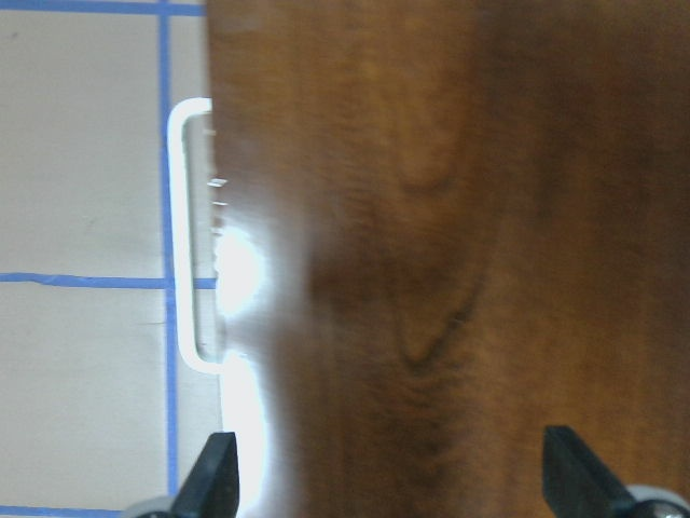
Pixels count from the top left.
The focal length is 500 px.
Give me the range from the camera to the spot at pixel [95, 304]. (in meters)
0.47 m
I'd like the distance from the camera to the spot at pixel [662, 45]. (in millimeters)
242 mm
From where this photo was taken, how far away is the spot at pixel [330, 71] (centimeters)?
24 cm
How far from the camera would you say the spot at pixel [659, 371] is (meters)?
0.27 m
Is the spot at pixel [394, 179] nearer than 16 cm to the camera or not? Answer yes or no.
no
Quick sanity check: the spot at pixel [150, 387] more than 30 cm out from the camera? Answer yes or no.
yes
